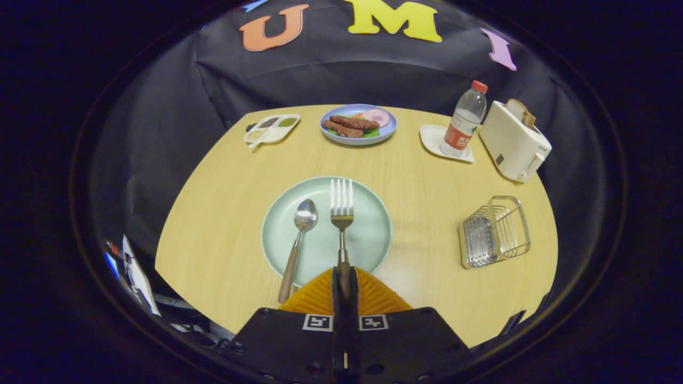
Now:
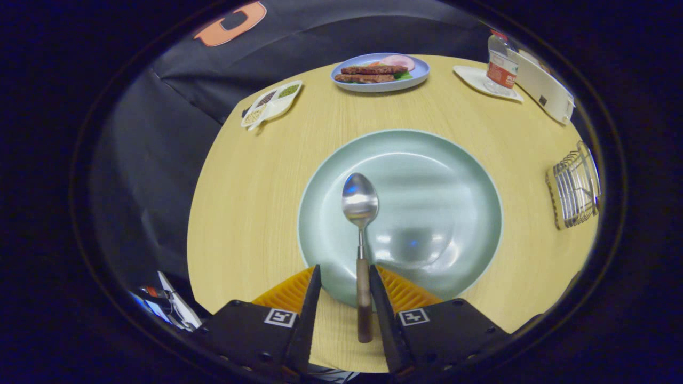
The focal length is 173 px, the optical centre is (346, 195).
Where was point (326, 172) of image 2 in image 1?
[290, 194]
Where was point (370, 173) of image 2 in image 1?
[317, 200]
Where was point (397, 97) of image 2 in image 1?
[359, 150]
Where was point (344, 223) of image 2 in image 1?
[292, 228]
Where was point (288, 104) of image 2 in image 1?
[283, 135]
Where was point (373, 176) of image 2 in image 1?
[318, 203]
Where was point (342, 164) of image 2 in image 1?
[303, 191]
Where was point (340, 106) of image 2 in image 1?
[317, 149]
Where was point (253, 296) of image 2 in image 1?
[216, 268]
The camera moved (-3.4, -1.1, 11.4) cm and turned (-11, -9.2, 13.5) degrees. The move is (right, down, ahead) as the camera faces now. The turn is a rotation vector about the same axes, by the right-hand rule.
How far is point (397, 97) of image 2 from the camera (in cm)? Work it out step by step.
In image 1: (359, 150)
Lens distortion: too large to triangulate
Depth by eye ≈ 23.8 cm
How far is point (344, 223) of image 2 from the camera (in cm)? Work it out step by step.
In image 1: (292, 228)
Lens distortion: too large to triangulate
Depth by eye ≈ 18.3 cm
